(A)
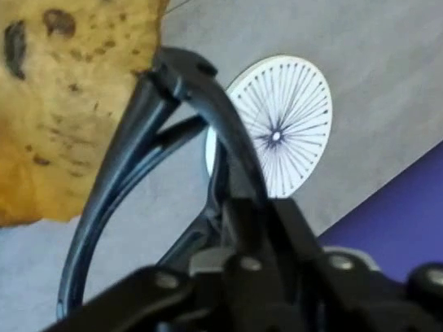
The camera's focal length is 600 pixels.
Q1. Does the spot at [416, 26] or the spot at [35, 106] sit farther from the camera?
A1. The spot at [416, 26]

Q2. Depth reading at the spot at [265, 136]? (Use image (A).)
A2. 15.4 inches

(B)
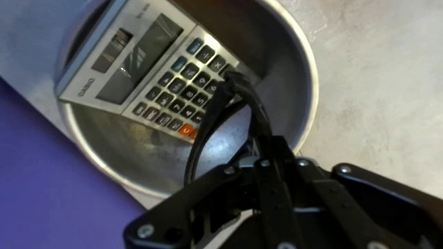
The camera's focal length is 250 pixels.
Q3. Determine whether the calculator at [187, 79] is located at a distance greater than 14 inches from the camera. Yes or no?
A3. No

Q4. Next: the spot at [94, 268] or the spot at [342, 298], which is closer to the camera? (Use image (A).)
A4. The spot at [342, 298]

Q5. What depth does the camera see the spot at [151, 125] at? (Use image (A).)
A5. 6.7 inches

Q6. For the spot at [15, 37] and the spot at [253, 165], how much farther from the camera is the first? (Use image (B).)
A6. 4.1 inches

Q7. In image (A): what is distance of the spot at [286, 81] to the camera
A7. 15.2 inches

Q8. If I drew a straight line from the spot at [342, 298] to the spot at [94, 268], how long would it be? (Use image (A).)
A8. 10.2 inches

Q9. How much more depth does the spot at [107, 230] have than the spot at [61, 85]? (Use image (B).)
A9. 5.3 inches

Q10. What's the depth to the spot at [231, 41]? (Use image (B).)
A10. 8.4 inches

